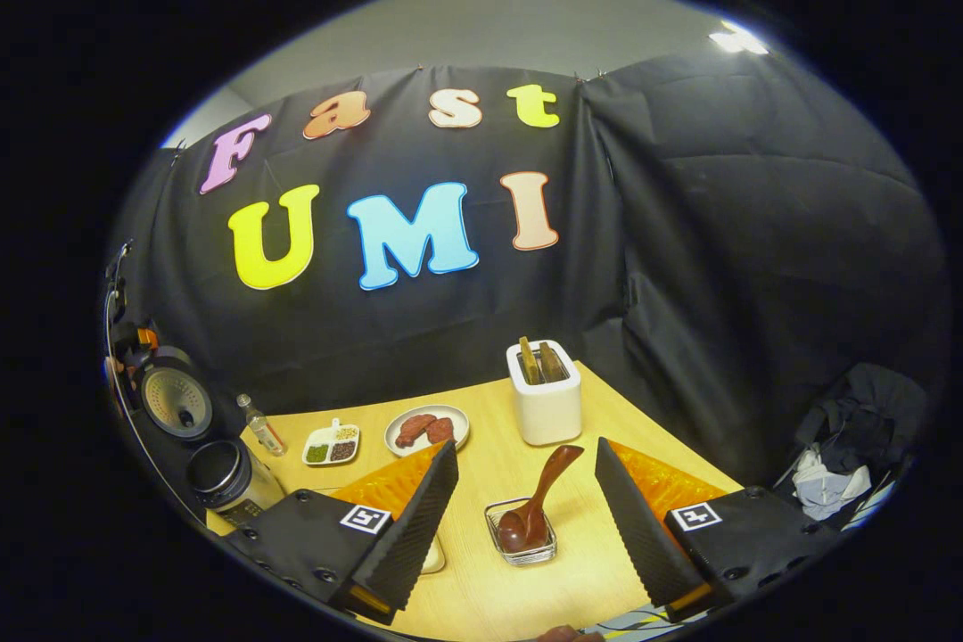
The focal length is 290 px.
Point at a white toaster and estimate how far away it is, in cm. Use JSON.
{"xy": [543, 394], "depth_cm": 46.7}
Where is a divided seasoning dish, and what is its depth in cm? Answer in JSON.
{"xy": [333, 443], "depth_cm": 52.2}
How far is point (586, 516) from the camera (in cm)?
33.0
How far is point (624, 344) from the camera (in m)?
1.037
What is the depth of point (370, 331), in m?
0.758
